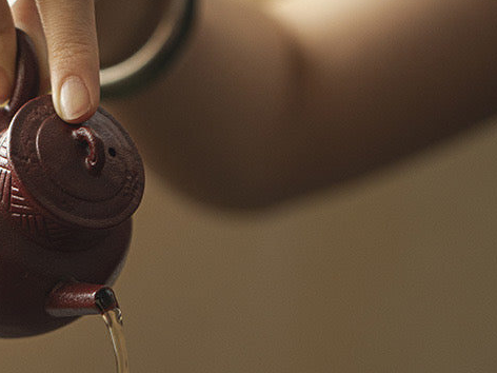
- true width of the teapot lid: 5 cm
